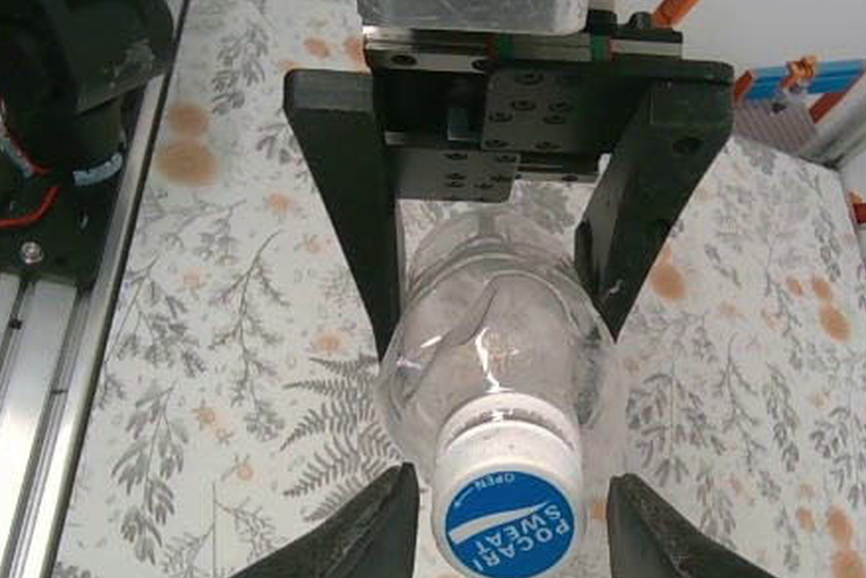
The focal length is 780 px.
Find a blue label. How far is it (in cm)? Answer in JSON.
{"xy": [507, 521], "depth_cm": 14.5}
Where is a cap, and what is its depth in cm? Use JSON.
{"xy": [507, 482], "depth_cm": 14.2}
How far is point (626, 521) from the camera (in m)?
0.122
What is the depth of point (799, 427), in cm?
69.4
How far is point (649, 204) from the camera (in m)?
0.214
